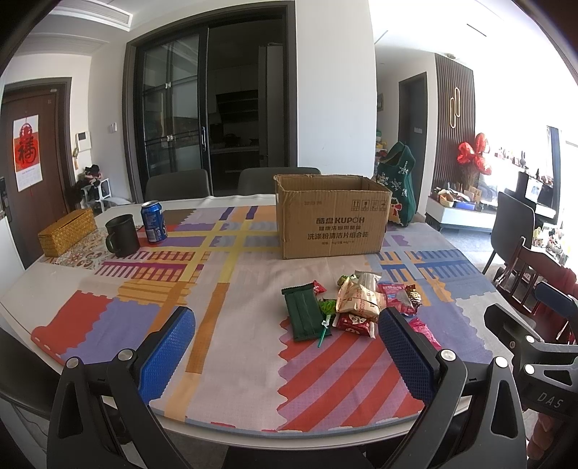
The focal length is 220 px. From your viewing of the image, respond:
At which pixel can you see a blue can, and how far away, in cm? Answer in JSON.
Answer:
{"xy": [154, 221], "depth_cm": 51.2}

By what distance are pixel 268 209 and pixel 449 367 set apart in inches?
28.73

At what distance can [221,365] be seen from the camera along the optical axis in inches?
9.58

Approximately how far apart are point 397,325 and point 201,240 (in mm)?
542

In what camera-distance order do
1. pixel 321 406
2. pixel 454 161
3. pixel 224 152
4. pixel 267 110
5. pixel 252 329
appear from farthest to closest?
1. pixel 224 152
2. pixel 454 161
3. pixel 267 110
4. pixel 252 329
5. pixel 321 406

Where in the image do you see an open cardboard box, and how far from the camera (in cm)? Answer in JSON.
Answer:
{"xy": [332, 220], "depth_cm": 42.9}

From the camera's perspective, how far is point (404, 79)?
2387 millimetres

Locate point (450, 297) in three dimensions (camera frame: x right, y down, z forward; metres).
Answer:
(0.314, 0.100, 0.333)

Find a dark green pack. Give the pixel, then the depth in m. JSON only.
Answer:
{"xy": [303, 312], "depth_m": 0.306}

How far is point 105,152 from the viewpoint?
147.3 centimetres

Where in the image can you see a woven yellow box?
[67,233]

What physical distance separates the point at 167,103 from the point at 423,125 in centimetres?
313.5

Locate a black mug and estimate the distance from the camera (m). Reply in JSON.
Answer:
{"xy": [122, 235], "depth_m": 0.459}

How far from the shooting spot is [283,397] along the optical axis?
0.673 feet

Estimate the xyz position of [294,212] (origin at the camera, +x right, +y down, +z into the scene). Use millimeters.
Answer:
(16, -61, 413)

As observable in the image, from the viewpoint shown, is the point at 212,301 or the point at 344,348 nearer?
the point at 344,348

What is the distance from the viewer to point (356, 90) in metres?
1.273

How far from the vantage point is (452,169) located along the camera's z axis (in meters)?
2.086

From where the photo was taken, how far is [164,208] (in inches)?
32.19

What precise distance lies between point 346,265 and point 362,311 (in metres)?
0.166

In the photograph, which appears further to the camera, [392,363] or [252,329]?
[252,329]

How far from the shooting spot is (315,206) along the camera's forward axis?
1.343 feet
